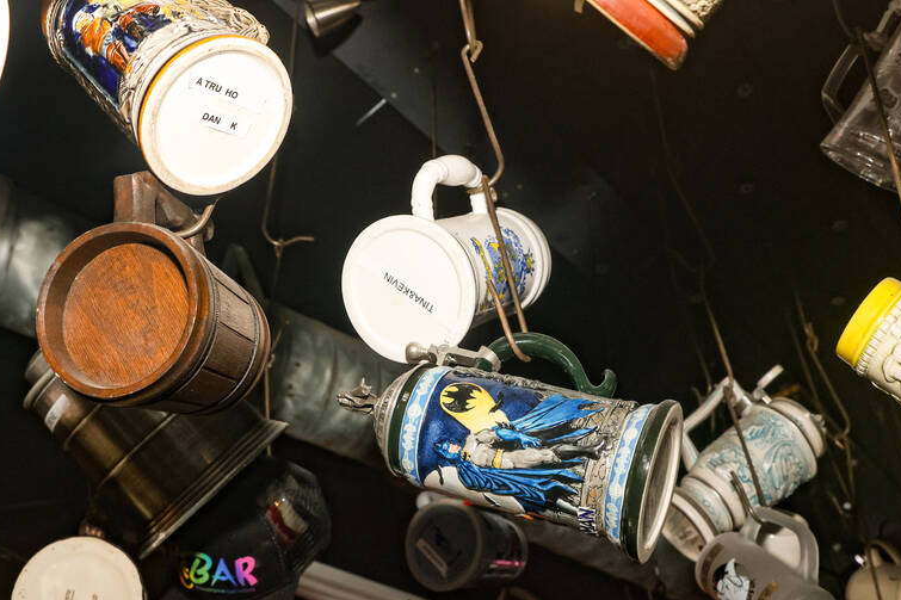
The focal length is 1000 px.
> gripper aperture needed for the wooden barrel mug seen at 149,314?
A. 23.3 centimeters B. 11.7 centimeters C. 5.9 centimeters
B
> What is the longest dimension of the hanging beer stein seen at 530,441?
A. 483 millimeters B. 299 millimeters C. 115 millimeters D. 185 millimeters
D
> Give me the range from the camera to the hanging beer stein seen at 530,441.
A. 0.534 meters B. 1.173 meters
A
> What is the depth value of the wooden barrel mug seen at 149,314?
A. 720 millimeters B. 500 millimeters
B
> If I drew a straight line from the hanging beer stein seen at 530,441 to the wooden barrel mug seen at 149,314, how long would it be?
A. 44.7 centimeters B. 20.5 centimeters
B
